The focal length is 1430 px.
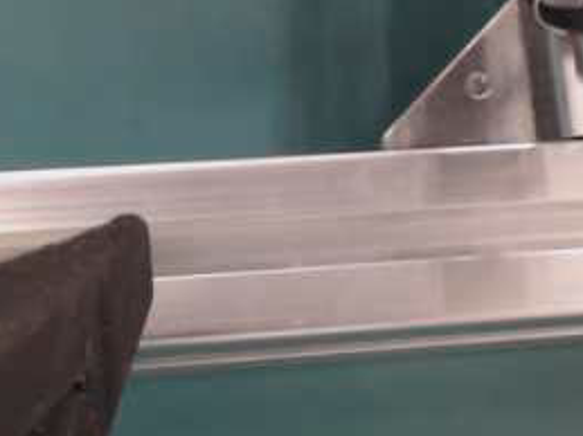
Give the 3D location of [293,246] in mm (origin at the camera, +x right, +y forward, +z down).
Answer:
(0, 228, 4)

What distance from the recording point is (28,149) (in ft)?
0.837

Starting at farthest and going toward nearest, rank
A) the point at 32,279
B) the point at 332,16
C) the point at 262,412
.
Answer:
the point at 332,16 → the point at 262,412 → the point at 32,279

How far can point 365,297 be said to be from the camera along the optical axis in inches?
8.87

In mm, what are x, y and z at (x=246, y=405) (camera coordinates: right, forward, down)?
(-8, 247, 32)

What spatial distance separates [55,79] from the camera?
0.850 feet

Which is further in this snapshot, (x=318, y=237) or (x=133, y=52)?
(x=133, y=52)

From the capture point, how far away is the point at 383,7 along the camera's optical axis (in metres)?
0.270

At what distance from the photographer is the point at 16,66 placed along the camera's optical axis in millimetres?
259

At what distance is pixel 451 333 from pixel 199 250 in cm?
4.5

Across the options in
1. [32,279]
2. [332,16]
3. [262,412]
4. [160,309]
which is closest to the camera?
[32,279]

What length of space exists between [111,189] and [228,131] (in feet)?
0.128

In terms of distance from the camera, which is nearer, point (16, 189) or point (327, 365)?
point (16, 189)

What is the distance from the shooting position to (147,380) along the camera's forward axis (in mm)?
246

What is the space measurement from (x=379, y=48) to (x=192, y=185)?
0.189 feet

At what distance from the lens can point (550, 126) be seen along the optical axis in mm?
239

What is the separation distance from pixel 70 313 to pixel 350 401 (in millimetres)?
117

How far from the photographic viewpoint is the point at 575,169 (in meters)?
0.233

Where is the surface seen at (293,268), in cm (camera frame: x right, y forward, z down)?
(0.0, 22.7, 0.8)

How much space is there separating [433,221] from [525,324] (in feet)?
0.076

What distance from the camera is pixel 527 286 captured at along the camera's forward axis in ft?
0.748

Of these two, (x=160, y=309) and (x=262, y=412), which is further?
(x=262, y=412)

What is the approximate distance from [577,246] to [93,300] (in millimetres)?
108
